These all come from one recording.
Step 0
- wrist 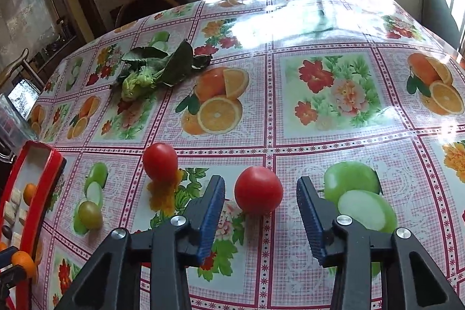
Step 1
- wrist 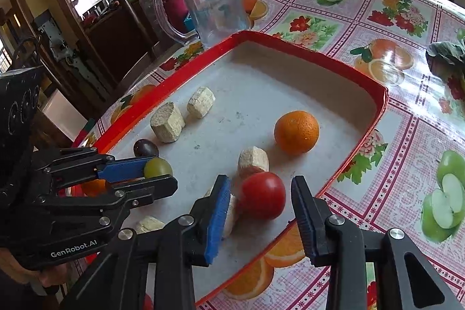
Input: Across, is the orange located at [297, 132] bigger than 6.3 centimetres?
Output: no
